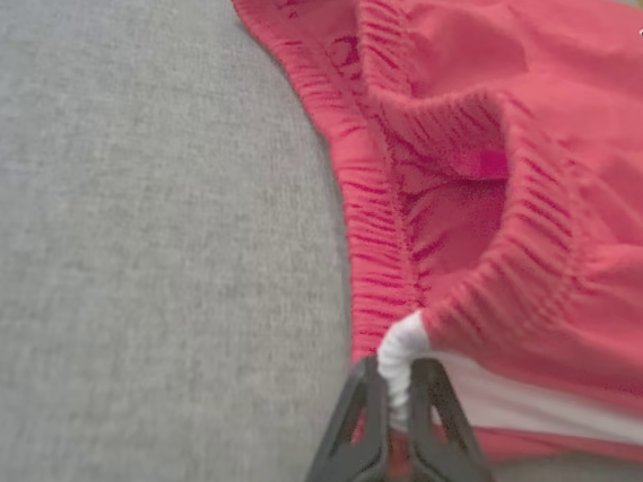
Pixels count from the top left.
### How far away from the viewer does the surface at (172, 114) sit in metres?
0.160

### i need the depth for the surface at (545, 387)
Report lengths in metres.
0.112

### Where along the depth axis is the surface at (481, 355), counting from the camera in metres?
0.106

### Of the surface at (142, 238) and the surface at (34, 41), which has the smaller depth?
surface at (142, 238)

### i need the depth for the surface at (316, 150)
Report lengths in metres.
0.165

